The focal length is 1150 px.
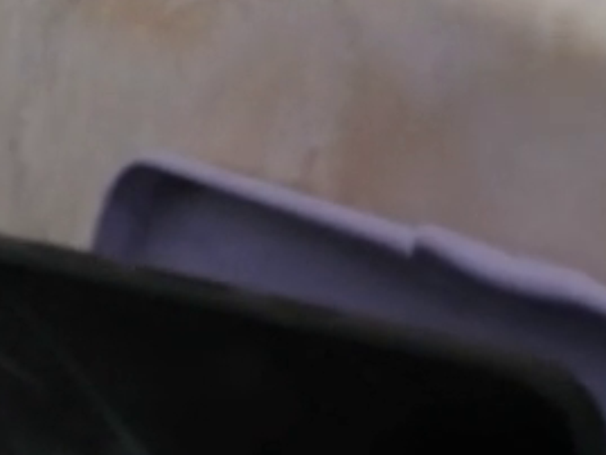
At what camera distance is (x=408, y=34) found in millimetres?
166

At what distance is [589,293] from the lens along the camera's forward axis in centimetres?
13.5

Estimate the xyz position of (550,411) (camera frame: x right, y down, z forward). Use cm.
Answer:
(2.3, 1.7, 10.4)

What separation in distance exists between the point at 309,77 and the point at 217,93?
0.083 ft

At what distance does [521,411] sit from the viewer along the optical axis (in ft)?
0.34

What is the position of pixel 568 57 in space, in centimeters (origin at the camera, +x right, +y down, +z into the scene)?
(3.4, -2.2, 14.3)

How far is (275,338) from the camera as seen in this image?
0.11 m

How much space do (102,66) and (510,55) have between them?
4.32 inches

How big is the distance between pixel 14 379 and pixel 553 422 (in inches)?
2.36

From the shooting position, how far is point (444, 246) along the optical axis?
154 mm

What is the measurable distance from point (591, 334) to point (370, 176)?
0.05 meters

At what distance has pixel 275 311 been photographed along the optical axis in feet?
0.38

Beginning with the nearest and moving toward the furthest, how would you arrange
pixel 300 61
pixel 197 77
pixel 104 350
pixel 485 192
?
pixel 104 350 → pixel 485 192 → pixel 300 61 → pixel 197 77

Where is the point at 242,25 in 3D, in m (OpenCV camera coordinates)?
(-0.011, -0.035, 0.199)

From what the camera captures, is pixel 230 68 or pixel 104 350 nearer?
pixel 104 350

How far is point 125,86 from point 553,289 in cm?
11.6

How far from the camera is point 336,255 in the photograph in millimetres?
168

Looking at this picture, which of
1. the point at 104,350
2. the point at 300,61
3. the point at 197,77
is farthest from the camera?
the point at 197,77

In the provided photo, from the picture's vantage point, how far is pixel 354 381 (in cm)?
11.1

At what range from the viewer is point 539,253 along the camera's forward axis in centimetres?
14.3

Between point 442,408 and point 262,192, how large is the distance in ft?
0.27

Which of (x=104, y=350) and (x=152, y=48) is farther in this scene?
(x=152, y=48)
